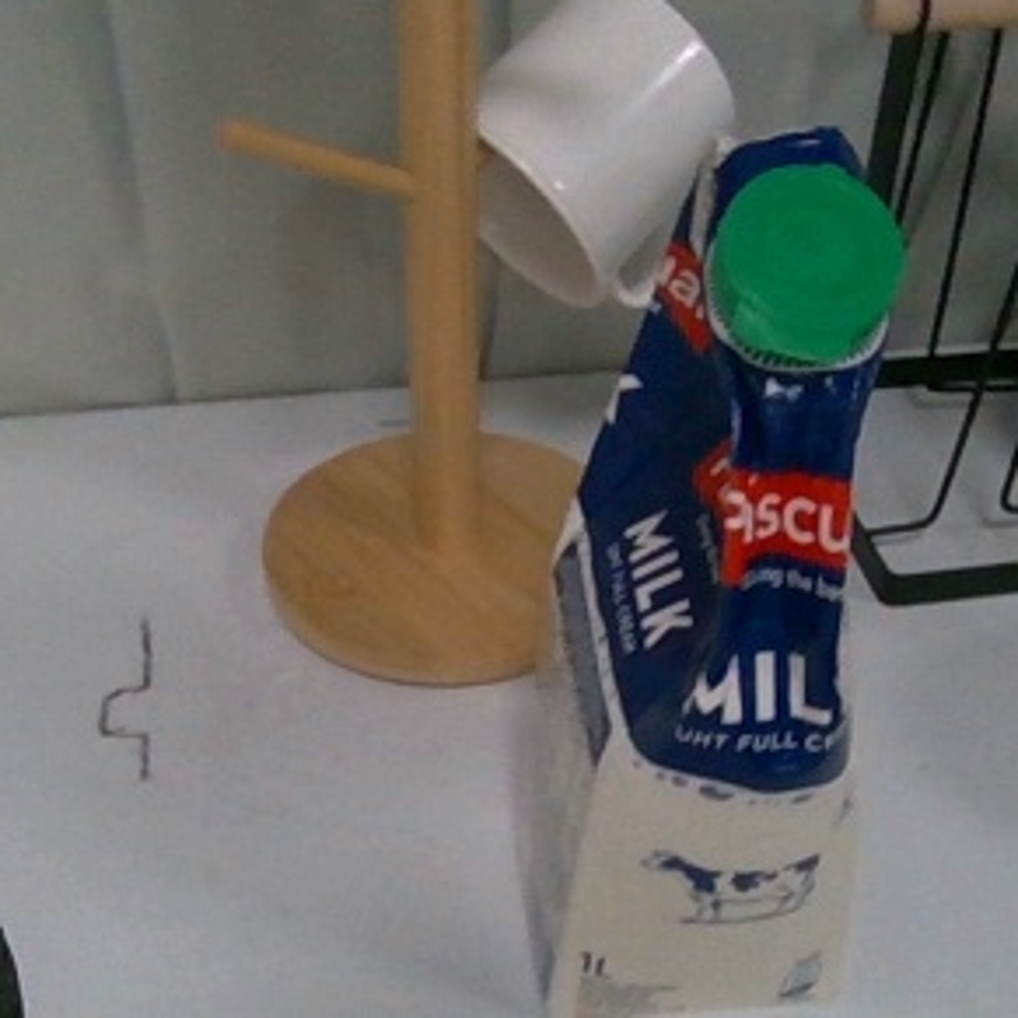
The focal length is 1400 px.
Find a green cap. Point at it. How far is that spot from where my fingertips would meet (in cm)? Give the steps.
Where the fingertips would meet: at (560, 945), depth ≈ 10.2 cm
Green cap: at (806, 260), depth ≈ 21.5 cm
Forward = object depth - fingertip depth = 21.5 - 10.2 = 11.3 cm
Right of the fingertips ≈ 4.8 cm
Down from the fingertips ≈ -8.2 cm
Total distance = sqrt(forward^2 + right^2 + down^2) = sqrt(11.3^2 + 4.8^2 + (-8.2)^2) = 14.8 cm
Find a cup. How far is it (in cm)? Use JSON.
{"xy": [603, 106], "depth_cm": 38.0}
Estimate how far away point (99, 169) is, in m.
0.46
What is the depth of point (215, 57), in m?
0.43
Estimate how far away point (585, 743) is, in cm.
29.1
